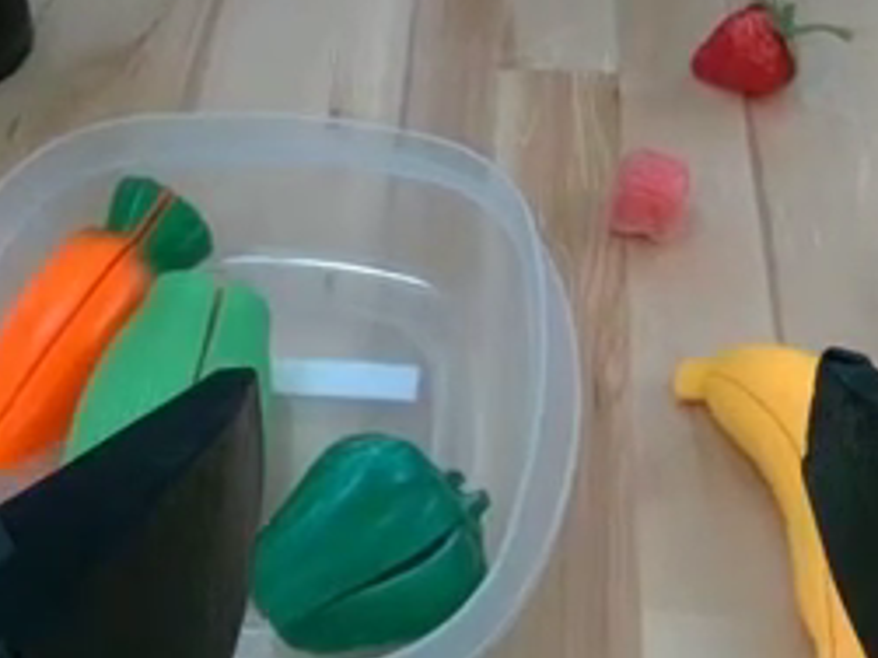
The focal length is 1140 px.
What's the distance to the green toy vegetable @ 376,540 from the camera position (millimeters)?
Depth: 255mm.
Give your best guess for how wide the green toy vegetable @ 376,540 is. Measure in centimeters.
Best guess: 4.4cm.
